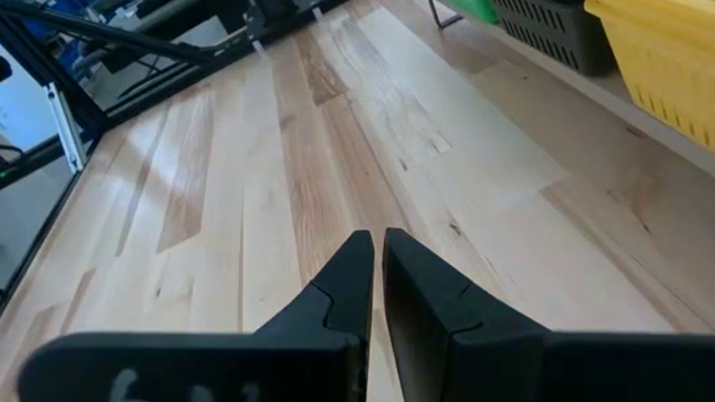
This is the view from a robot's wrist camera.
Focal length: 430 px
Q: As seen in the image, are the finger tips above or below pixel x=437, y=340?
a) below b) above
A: b
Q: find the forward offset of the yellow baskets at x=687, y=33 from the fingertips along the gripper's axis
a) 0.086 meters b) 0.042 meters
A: b
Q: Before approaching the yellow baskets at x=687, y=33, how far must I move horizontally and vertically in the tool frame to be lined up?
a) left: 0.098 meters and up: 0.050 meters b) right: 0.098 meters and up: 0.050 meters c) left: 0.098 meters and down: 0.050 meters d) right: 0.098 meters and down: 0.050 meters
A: b
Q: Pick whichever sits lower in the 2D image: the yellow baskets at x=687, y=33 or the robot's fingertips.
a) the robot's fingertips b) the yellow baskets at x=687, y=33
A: a
